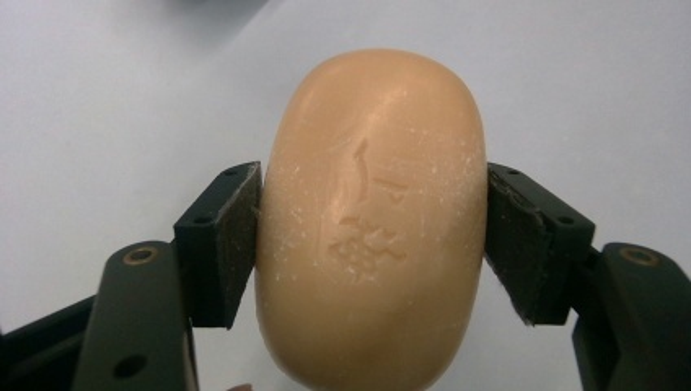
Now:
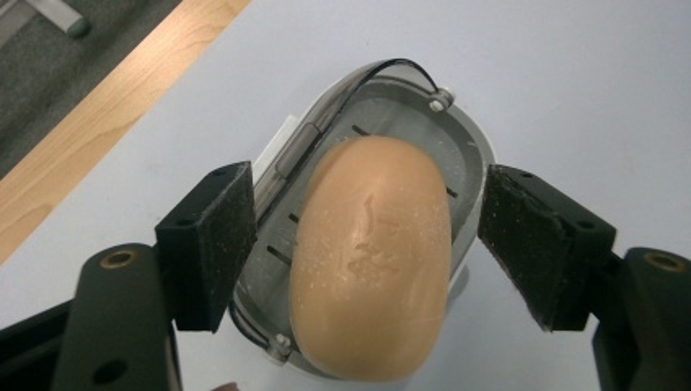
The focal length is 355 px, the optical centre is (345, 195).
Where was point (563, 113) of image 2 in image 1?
out of view
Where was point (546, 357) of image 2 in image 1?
[377, 37]
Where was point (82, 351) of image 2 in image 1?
on the gripper
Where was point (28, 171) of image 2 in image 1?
out of view
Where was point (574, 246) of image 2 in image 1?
on the gripper
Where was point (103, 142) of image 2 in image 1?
out of view
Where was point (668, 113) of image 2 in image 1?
out of view
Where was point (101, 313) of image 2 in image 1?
on the gripper
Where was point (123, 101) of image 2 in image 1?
out of view
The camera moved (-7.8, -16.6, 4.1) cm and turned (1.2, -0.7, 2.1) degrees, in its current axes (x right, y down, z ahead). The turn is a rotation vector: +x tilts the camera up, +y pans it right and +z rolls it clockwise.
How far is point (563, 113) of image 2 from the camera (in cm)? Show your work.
Same point in image 1: out of view, so can't triangulate
Depth by eye ~ 19.7 cm
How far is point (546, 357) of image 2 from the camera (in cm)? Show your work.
Same point in image 1: (377, 37)
Lens distortion: small
Without the rotation = (377, 37) rotated by (-1.2, 0.7, -2.1) degrees = (375, 45)
Disparity in y = 45 - 357 = -312 px
Pixels from centre = 45 - 195 = -150 px
Depth = (focal length * move down - pixels from centre * move ahead) / disparity = (355 * (-16.6) - (-150) * 4.1) / (-312) = (-5893 - (-615)) / (-312) = -5278 / (-312) = 16.9 cm
